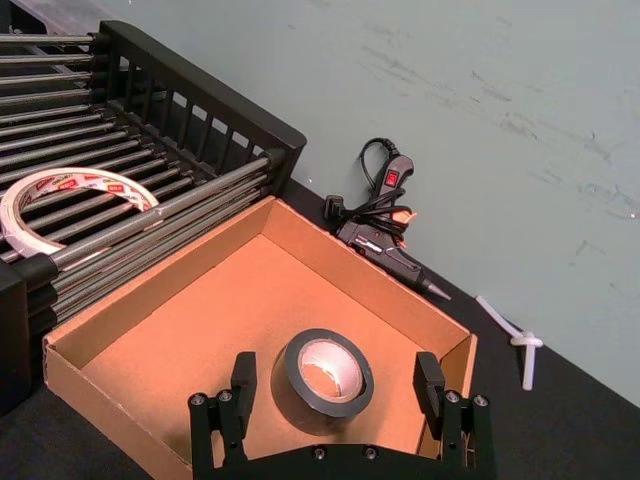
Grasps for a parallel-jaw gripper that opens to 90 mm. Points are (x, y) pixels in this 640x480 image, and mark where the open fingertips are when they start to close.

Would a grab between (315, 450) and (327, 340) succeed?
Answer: Yes

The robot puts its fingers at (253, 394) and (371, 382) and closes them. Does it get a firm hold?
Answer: Yes

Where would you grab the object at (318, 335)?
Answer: [[267, 345], [367, 430]]

